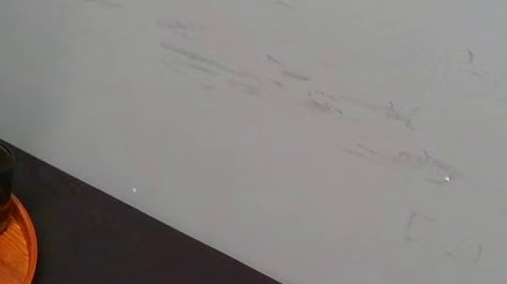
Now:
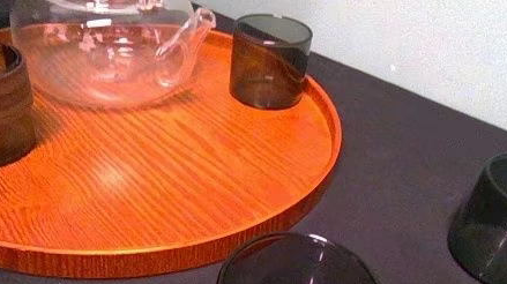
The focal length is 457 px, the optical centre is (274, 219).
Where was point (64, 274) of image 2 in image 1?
out of view
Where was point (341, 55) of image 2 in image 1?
[81, 173]
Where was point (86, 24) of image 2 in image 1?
out of view
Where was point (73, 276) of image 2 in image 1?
out of view
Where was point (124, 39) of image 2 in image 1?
out of view
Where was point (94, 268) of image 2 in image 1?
out of view
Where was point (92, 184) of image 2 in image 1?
out of view
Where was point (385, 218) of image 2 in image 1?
out of view
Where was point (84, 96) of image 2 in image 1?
out of view
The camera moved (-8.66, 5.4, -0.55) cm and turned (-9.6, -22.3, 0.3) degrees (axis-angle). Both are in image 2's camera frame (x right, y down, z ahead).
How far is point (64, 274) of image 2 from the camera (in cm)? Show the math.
In image 1: out of view, so can't triangulate
Depth ≈ 23.2 cm
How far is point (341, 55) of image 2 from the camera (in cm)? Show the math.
In image 1: (81, 173)
Lens distortion: small
Corrected for the turn = (81, 173) rotated by (9.6, 22.3, -0.3) degrees = (266, 100)
Shift in x = 266 − 341 = -75 px
Pixels from centre = 266 − 274 = -8 px
Depth = (focal length × move right − pixels from centre × move ahead) ÷ shift = (457 × (-8.66) − (-8) × (-0.55)) ÷ (-75) = (-3957.62 − 4.4) ÷ (-75) = -3962.02 ÷ (-75) = 52.8 cm
